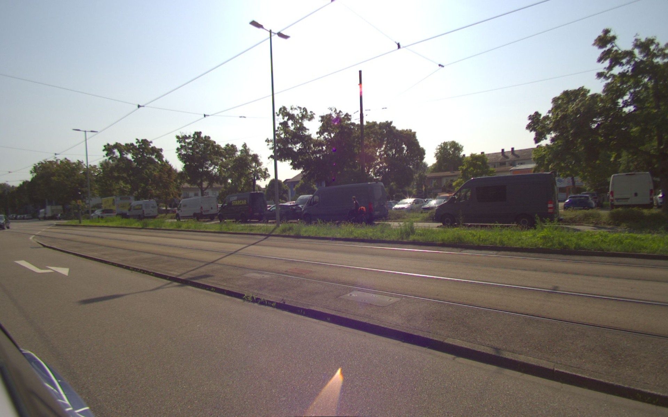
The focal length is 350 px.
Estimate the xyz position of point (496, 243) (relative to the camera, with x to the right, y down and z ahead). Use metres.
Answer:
(4.68, 0.97, 9.69)

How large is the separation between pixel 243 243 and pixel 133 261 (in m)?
4.12

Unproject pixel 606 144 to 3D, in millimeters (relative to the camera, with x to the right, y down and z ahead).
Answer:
(13819, -3055, 17284)

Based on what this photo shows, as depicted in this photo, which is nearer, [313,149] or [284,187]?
[313,149]

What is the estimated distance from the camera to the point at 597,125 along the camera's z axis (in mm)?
17062

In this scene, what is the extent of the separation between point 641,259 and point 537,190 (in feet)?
30.4

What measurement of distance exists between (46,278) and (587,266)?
11.2 metres

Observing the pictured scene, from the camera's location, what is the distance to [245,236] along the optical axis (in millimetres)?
15584

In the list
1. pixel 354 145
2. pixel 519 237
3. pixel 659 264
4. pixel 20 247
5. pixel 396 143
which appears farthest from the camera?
pixel 396 143

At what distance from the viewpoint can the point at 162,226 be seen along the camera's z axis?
23751mm

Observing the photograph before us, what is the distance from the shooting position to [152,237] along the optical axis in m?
17.0

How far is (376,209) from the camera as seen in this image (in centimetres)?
2214

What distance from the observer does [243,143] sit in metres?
34.1

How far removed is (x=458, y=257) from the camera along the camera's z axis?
8.40 metres

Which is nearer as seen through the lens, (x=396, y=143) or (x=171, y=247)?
(x=171, y=247)

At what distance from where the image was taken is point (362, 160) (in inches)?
1019

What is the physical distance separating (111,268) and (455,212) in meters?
15.5

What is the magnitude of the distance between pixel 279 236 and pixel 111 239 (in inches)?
341

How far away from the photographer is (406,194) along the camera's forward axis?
7270 centimetres

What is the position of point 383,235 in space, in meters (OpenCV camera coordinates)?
(1.92, 0.95, 12.12)

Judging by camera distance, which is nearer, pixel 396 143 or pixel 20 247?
pixel 20 247

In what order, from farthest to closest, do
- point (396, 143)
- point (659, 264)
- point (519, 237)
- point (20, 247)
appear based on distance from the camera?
point (396, 143) > point (20, 247) > point (519, 237) > point (659, 264)

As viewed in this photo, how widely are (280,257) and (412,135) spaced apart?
47.8 m
